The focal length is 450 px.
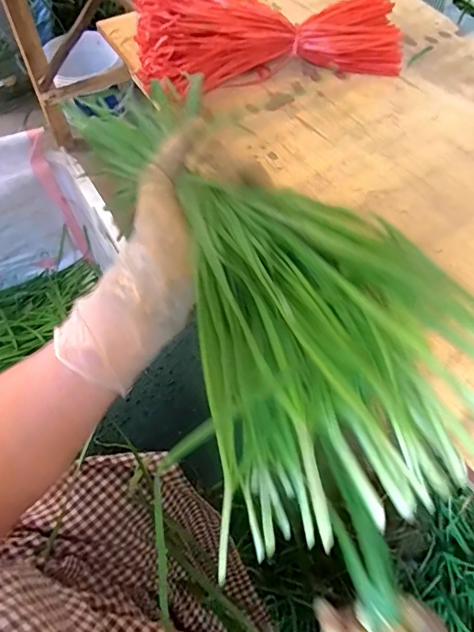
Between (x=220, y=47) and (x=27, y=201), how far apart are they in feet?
1.664

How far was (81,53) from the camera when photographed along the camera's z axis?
145.3cm

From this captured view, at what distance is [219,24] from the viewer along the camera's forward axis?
1.711 ft

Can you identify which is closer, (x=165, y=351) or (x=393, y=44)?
(x=165, y=351)

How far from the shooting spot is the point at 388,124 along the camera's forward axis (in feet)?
1.724

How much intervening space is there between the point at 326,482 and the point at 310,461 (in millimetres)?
14

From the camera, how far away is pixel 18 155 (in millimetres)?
791

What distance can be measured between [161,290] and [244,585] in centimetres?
45.2

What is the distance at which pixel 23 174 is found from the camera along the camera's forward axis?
799 mm

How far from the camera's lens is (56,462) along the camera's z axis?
12.34 inches

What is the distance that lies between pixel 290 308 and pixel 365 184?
0.292 metres

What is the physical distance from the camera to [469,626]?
2.562 feet

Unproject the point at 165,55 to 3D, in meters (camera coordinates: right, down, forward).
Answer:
(-0.080, -0.292, 0.492)

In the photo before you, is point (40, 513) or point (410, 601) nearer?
point (410, 601)

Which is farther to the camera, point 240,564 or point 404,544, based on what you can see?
point 404,544

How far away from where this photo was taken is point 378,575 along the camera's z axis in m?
0.246

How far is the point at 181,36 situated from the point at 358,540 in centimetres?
52.4

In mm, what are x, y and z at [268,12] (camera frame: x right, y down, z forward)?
(39, -374, 541)

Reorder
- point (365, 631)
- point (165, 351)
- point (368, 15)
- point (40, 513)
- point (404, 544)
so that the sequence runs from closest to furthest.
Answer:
point (365, 631)
point (40, 513)
point (165, 351)
point (368, 15)
point (404, 544)

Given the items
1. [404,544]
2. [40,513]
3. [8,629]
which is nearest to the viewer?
[8,629]

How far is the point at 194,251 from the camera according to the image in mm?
285

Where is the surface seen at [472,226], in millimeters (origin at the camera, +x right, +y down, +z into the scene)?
(237, -90, 454)

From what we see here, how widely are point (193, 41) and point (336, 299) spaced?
0.418m
